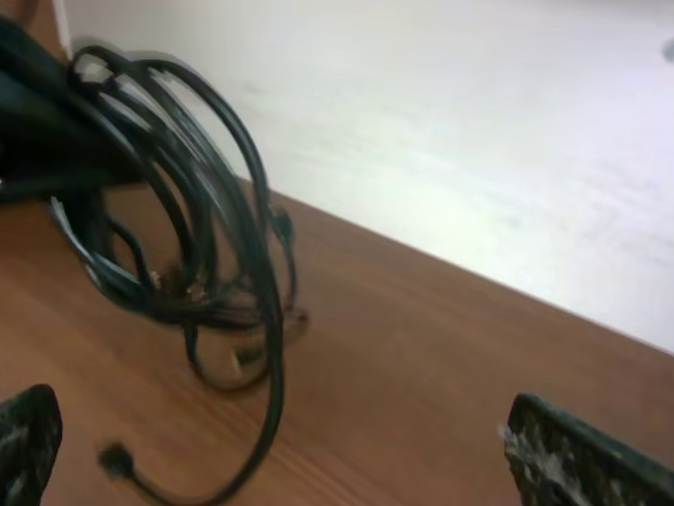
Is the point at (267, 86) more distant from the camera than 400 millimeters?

yes

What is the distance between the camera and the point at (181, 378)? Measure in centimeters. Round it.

47 centimeters

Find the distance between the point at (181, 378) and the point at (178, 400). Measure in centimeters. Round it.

3 centimeters

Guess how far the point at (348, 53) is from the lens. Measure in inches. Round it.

26 inches

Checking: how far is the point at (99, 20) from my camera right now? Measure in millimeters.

863 millimeters

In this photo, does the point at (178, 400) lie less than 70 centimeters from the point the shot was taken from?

yes

